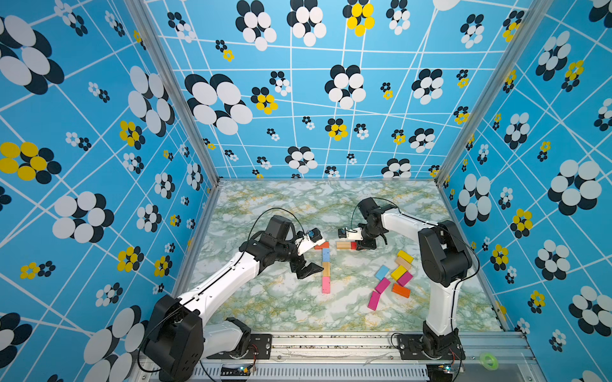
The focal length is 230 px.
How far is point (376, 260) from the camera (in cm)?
94.8
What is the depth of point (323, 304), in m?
0.84
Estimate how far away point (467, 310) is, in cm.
82.1
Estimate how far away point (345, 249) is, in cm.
97.5
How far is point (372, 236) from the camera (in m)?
0.85
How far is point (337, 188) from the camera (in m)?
1.19
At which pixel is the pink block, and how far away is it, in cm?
(325, 281), 88.5 cm
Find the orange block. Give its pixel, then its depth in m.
(396, 288), 0.879 m
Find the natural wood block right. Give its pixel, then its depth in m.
(399, 261), 0.933 m
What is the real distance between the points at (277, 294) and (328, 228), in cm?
34.9
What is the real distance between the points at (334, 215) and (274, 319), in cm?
49.7
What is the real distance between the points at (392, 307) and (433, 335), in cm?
18.6
